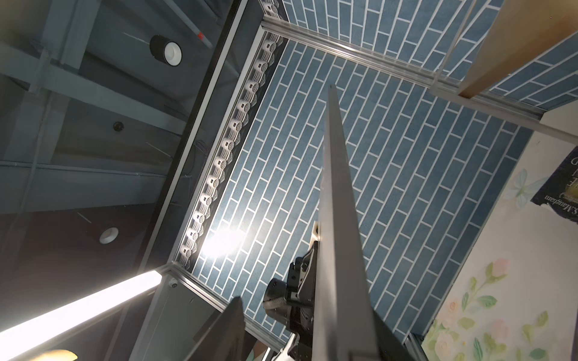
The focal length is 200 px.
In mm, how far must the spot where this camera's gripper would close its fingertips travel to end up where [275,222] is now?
667

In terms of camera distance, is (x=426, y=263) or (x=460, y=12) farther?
(x=426, y=263)

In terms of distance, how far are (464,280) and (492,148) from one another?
39.2 centimetres

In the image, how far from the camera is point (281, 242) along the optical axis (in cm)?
74.9

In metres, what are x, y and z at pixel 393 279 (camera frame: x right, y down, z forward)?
(0.346, 0.294, 0.693)

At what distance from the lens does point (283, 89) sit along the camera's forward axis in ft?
2.47

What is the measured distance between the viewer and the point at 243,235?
30.73 inches

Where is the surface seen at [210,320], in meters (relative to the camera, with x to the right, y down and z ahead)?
(-0.958, 1.464, 2.389)

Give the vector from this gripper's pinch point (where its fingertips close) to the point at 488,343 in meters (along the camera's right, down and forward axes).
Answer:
(0.407, 0.252, 0.324)

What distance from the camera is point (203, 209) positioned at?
80.4cm

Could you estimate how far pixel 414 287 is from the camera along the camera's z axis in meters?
0.68

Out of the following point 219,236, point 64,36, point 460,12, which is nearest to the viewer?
point 460,12

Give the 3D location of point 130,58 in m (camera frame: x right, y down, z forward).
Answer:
(-1.180, -0.876, 1.485)

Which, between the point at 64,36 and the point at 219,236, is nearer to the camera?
the point at 219,236

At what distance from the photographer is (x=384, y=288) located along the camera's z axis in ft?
2.29

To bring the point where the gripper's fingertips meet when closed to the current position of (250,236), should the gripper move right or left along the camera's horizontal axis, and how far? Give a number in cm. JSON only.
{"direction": "left", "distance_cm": 15.7}

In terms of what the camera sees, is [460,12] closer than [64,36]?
Yes

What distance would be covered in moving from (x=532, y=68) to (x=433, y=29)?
0.818ft

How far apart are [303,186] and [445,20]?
55.2cm

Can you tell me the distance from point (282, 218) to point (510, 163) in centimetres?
73.6

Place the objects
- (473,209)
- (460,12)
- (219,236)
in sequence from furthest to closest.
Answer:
1. (219,236)
2. (473,209)
3. (460,12)

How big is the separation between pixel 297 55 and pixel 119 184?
1.99 meters

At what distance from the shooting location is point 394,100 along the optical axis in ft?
2.29

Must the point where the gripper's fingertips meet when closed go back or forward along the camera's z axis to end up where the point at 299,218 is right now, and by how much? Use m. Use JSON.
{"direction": "forward", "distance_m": 0.642}

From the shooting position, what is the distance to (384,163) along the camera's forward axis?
704 mm

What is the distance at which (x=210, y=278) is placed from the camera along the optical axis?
0.82 m

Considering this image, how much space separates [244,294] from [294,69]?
0.81 meters
